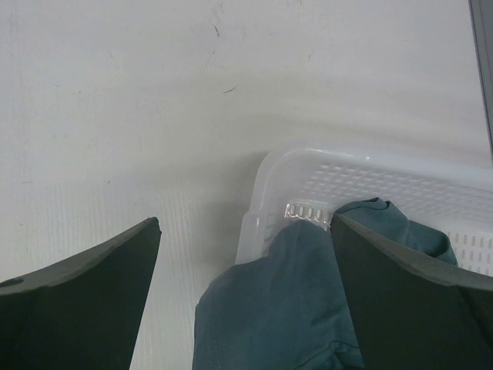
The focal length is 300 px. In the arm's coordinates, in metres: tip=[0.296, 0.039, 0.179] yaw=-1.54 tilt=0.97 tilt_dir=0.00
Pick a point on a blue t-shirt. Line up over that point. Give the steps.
Blue t-shirt: pixel (285, 308)
Where the gripper would land: (242, 220)
Gap right in the image: about 0.037 m
Gap up in the image: about -0.074 m
Image right, in the arm's axes = (cos(yaw), sin(yaw)) = (cos(-1.54), sin(-1.54)) = (0.031, -1.000)
Image up, in the arm's axes = (-sin(yaw), cos(yaw)) = (1.000, 0.031)
Move = gap right * image right + gap up * image up = 0.037 * (0.031, -1.000) + (-0.074) * (1.000, 0.031) = (-0.073, -0.039) m
New position = tip + move = (0.296, 0.039) + (-0.073, -0.039) = (0.223, 0.000) m
Distance to move = sqrt((-0.073)^2 + (-0.039)^2) = 0.083 m
Lined up already (within 0.02 m)? 0.083 >= 0.02, so no
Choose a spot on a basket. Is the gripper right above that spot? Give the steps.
Basket: pixel (370, 181)
Where the gripper would land: (242, 220)
Gap right in the image: about 0.108 m
Gap up in the image: about 0.031 m
Image right, in the arm's axes = (cos(yaw), sin(yaw)) = (cos(-1.54), sin(-1.54)) = (0.031, -1.000)
Image up, in the arm's axes = (-sin(yaw), cos(yaw)) = (1.000, 0.031)
Move = gap right * image right + gap up * image up = 0.108 * (0.031, -1.000) + 0.031 * (1.000, 0.031) = (0.034, -0.107) m
New position = tip + move = (0.296, 0.039) + (0.034, -0.107) = (0.330, -0.068) m
Distance to move = sqrt(0.034^2 + (-0.107)^2) = 0.112 m
Lined up (within 0.02 m)? 0.112 >= 0.02, so no
